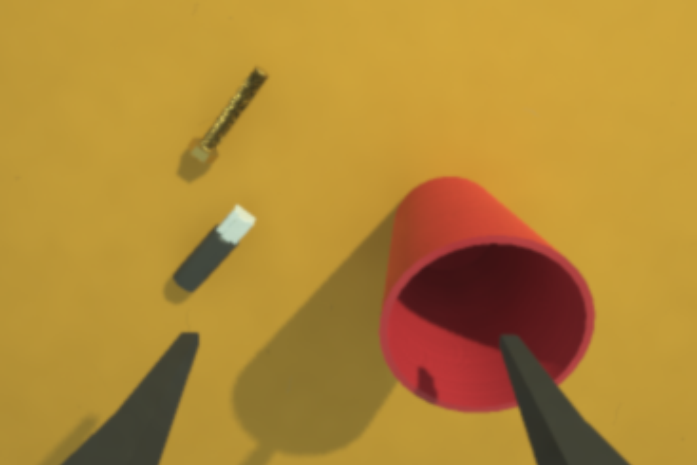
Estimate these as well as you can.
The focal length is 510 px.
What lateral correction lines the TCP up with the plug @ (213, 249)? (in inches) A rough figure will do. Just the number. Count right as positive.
-3
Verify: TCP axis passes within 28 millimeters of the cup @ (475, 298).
no
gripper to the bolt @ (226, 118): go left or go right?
left
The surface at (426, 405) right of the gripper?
yes
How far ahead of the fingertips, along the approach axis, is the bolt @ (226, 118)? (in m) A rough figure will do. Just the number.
0.09
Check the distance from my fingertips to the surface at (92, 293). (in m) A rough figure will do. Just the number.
0.18
